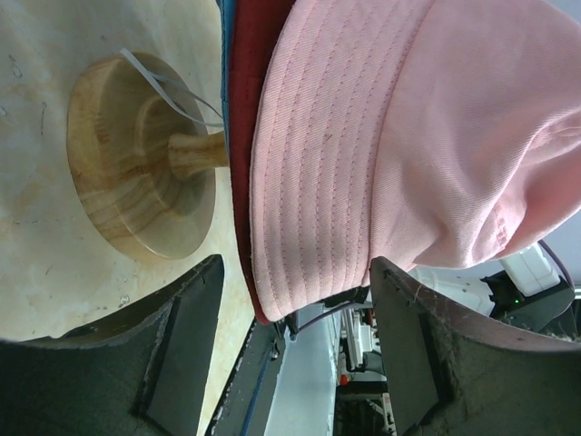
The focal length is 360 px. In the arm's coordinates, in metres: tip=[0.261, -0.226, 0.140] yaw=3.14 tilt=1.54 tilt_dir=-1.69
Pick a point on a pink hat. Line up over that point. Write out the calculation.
Pink hat: pixel (418, 133)
Going straight down, the gripper lands at: (55, 295)
Offset right in the image ≈ -0.018 m (measured in the arm's xy plane; from this camera angle, the point appears right of the landing spot)
Offset up in the image ≈ 0.042 m
Image right, in the arm's axes = (cos(yaw), sin(yaw)) = (cos(3.14), sin(3.14)) = (-1.000, 0.002)
Image up, in the arm's axes = (-sin(yaw), cos(yaw)) = (-0.002, -1.000)
Move = offset right * image right + offset up * image up = -0.018 * (-1.000, 0.002) + 0.042 * (-0.002, -1.000) = (0.018, -0.042) m
New position = tip + move = (0.261, -0.226) + (0.018, -0.042) = (0.279, -0.268) m
Length of the move = sqrt(0.018^2 + (-0.042)^2) = 0.046 m
Lined up to begin with (within 0.02 m)? 0.046 >= 0.02, so no
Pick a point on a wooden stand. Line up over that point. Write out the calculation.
Wooden stand: pixel (142, 163)
Going straight down, the gripper lands at: (55, 295)
Offset right in the image ≈ 0.004 m
Offset up in the image ≈ 0.088 m
Image right, in the arm's axes = (cos(yaw), sin(yaw)) = (cos(3.14), sin(3.14)) = (-1.000, 0.002)
Image up, in the arm's axes = (-sin(yaw), cos(yaw)) = (-0.002, -1.000)
Move = offset right * image right + offset up * image up = 0.004 * (-1.000, 0.002) + 0.088 * (-0.002, -1.000) = (-0.004, -0.088) m
New position = tip + move = (0.261, -0.226) + (-0.004, -0.088) = (0.257, -0.314) m
Length of the move = sqrt((-0.004)^2 + (-0.088)^2) = 0.088 m
Lined up to begin with (within 0.02 m)? 0.088 >= 0.02, so no
